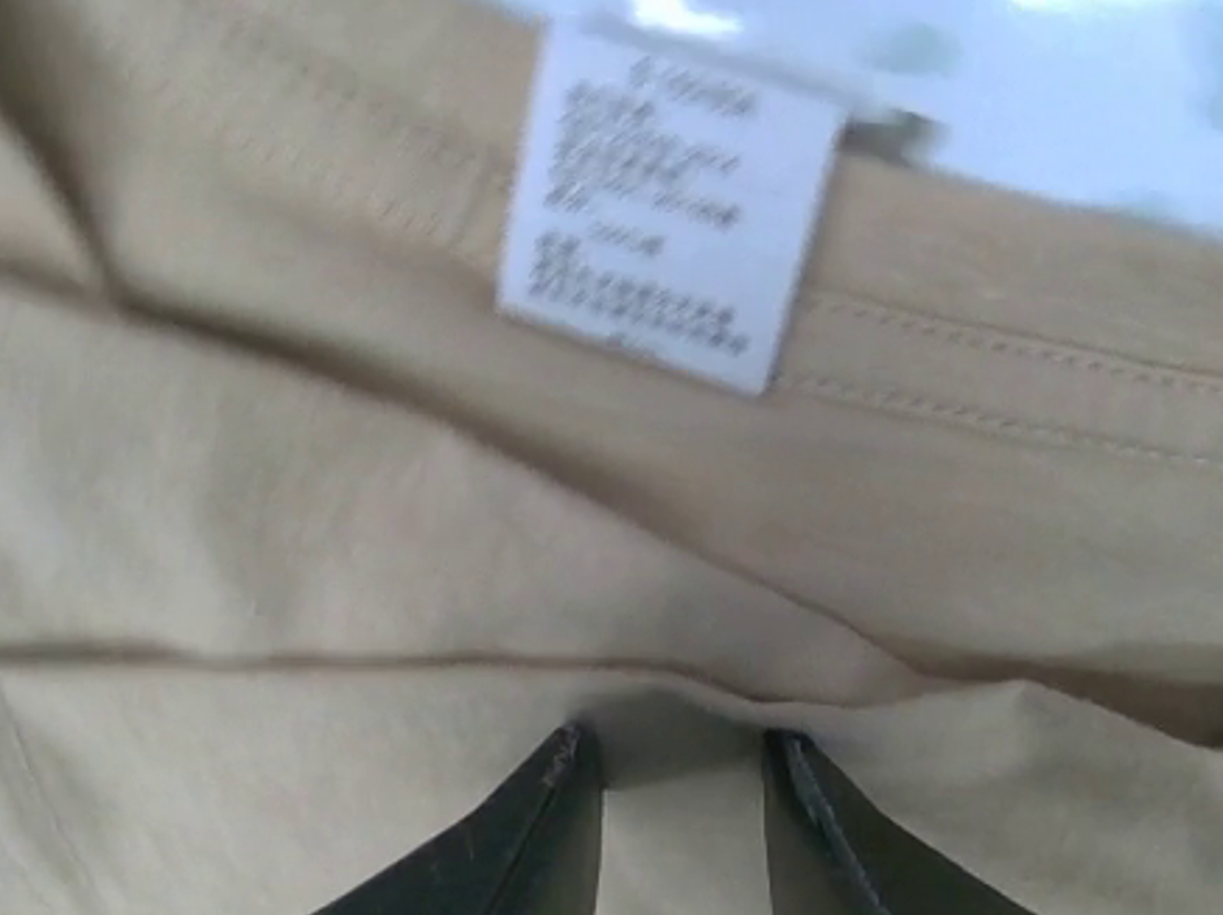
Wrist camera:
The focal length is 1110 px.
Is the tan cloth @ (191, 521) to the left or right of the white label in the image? Left
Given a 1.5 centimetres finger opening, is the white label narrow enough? No
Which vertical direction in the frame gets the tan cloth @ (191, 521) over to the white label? Up
